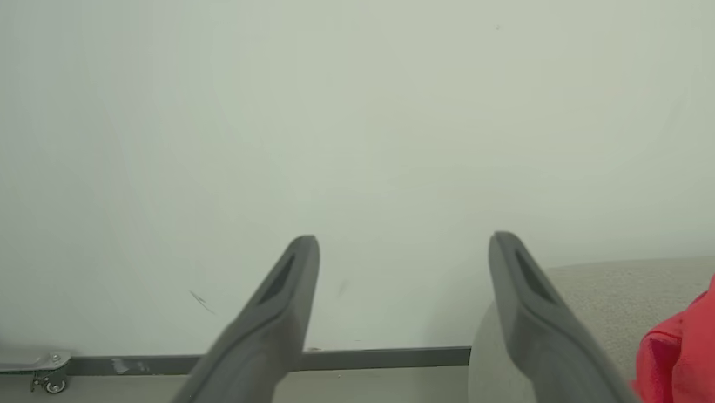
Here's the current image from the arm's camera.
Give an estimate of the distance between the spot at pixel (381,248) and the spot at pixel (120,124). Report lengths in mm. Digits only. 461
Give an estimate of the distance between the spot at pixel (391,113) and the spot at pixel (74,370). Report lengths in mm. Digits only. 856
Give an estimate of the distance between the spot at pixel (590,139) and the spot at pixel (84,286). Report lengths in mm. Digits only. 936
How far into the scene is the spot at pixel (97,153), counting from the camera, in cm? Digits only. 74.1
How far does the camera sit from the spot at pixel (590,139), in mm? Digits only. 658
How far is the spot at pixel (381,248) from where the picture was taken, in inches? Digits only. 30.0
